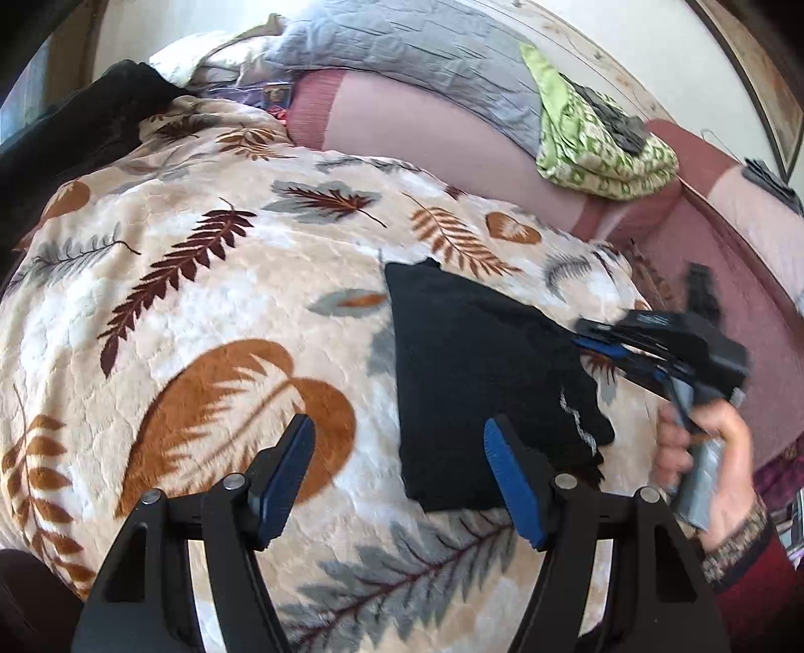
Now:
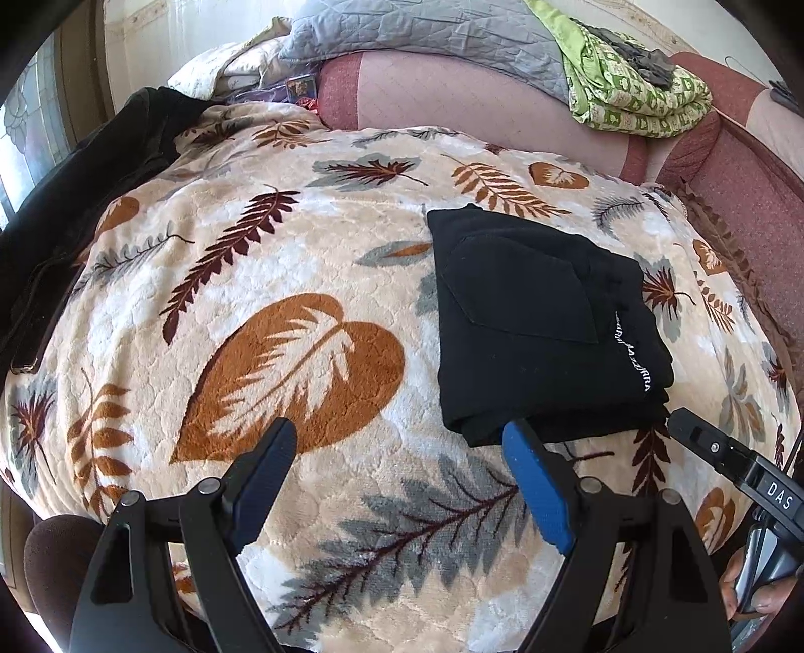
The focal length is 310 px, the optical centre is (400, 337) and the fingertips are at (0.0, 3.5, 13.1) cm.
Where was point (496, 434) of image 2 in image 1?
[447, 506]
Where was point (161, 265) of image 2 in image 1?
[102, 277]
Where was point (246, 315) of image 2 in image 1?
[191, 355]
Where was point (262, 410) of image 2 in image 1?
[210, 470]
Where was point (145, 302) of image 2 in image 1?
[83, 320]
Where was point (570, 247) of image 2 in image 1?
[525, 317]
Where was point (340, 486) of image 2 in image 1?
[296, 553]
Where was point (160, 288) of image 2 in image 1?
[100, 304]
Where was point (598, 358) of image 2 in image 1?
[546, 426]
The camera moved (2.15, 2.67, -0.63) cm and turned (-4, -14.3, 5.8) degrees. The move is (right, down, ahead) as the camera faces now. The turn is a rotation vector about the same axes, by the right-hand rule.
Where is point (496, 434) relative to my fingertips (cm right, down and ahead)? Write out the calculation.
Same point in image 1: (447, 506)
Lens distortion: large, but it has little effect on this depth
Corrected for the turn = (447, 506) rotated by (4, 14.3, -5.8) degrees = (545, 481)
Parallax in x = 545 - 496 = 49 px
Pixels from centre = 545 - 400 = 145 px
Depth = (focal length * move right - pixels from centre * move ahead) / parallax = (310 * 2.15 - 145 * (-0.63)) / 49 = (666.5 - (-91.35)) / 49 = 757.85 / 49 = 15.5 cm
Right of the camera ~ 5.1 cm
Down from the camera ~ 5.2 cm
From the fingertips = (right, down, depth) - fingertips = (5.1, 5.2, 15.5) - (0.0, 3.5, 13.1) = (5.1, 1.7, 2.4) cm
Between the fingers? no
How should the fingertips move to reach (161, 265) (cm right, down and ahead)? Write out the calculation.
Same point in image 1: (102, 277)
Lens distortion: too large to triangulate
Depth ~ 21.9 cm
Right of the camera ~ -22.3 cm
Down from the camera ~ -6.7 cm
From the fingertips = (right, down, depth) - fingertips = (-22.3, -6.7, 21.9) - (0.0, 3.5, 13.1) = (-22.3, -10.2, 8.8) cm
Between the fingers? no
